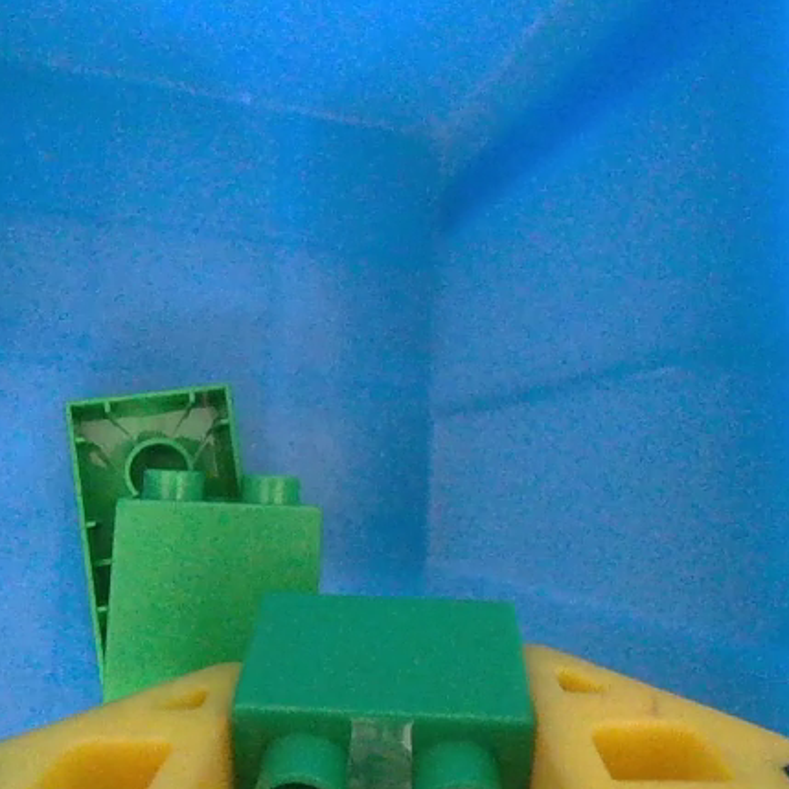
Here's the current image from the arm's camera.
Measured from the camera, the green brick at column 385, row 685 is 0.08 meters away.
